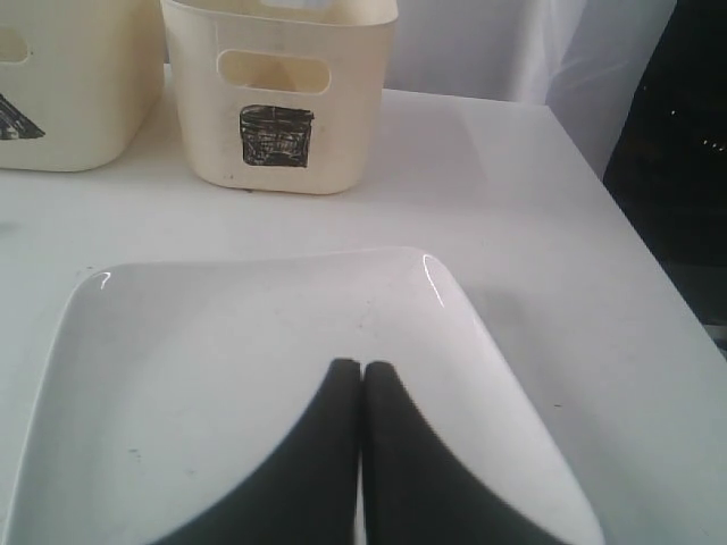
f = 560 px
Of the point at (176,363) and the point at (607,243), the more distant from the viewpoint is the point at (607,243).
The camera is separated from the point at (633,24) by 71.3 centimetres.
Of the point at (531,221) and the point at (600,458), the one in front from the camera's view is the point at (600,458).
distance from the point at (81,344) to the point at (612,324) is roughly 35.3 centimetres
The camera sees the point at (81,344) at a depth of 33.4 centimetres.
